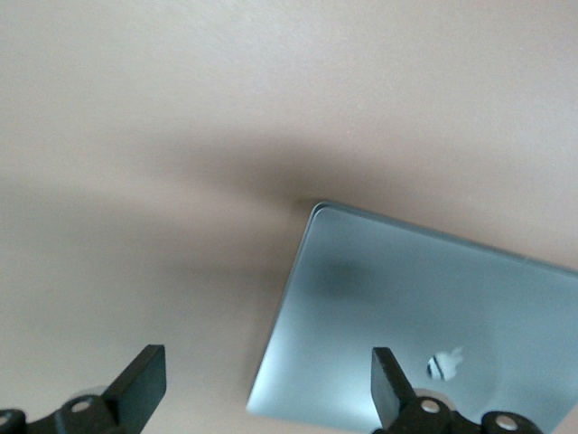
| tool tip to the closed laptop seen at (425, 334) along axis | 0.13 m |
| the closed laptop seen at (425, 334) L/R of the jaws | right |
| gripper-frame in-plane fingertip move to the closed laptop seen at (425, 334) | 0.12 m right; 0.05 m down |
